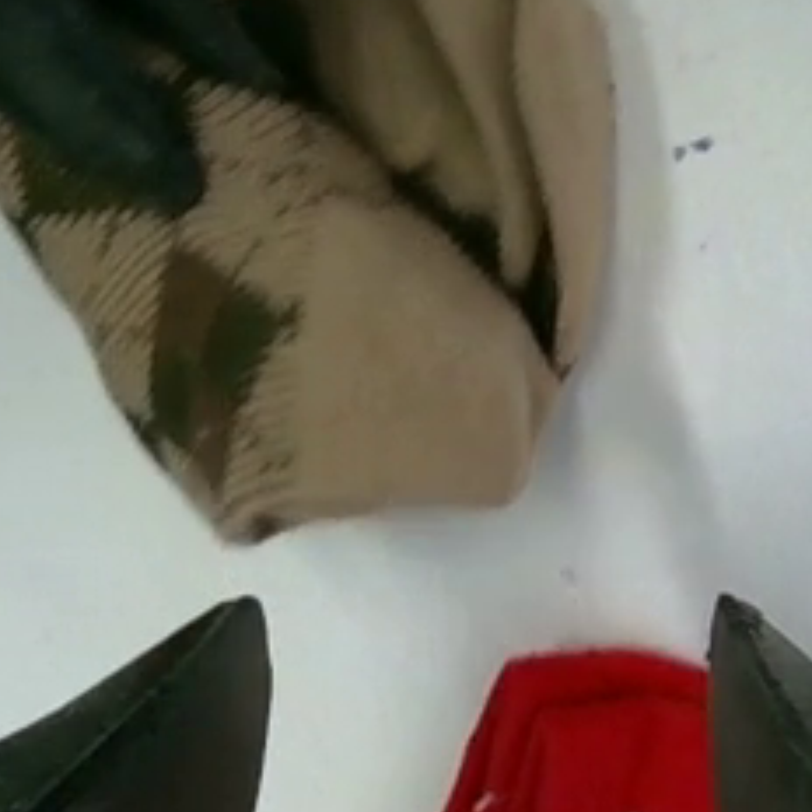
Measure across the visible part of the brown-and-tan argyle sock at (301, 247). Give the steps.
Real size ≈ 8.9 cm
Opposite edges: (113, 397), (596, 14)
Apparent size = √((596 - 113)² + (397 - 14)²) = 616 px
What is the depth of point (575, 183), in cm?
20.3
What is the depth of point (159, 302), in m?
0.190
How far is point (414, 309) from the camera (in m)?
0.184
